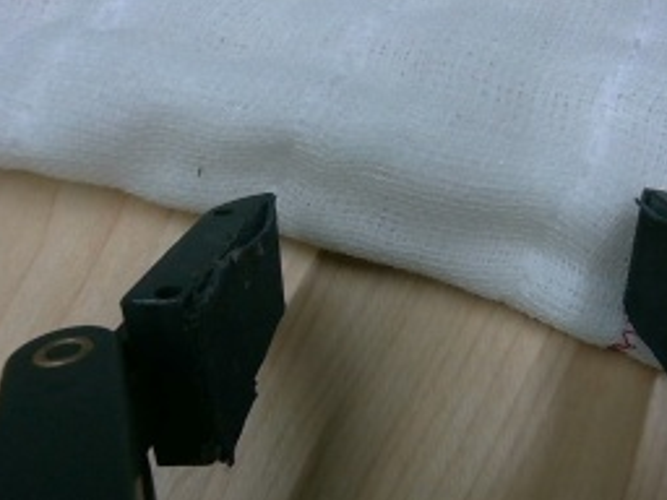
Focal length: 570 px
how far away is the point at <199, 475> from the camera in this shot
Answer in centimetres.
10.1 cm
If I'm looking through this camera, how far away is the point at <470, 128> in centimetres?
10.8 cm
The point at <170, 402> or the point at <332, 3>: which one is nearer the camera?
the point at <170, 402>
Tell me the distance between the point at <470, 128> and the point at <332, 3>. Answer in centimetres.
3.9 cm
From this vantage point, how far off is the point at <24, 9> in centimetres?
13.3 cm
